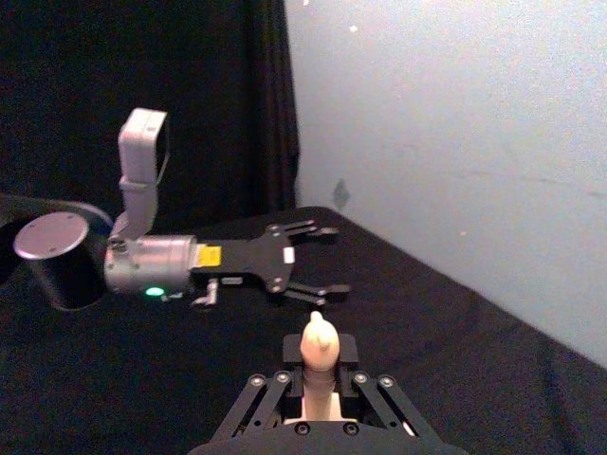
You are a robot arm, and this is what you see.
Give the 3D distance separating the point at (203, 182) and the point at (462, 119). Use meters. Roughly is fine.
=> I'd say 0.66 m.
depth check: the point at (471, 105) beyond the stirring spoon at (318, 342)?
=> Yep
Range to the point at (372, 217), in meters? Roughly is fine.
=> About 0.74 m.
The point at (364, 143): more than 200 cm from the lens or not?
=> Nope
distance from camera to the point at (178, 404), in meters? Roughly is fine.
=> Its depth is about 0.36 m.
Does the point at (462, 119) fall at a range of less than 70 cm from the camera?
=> Yep
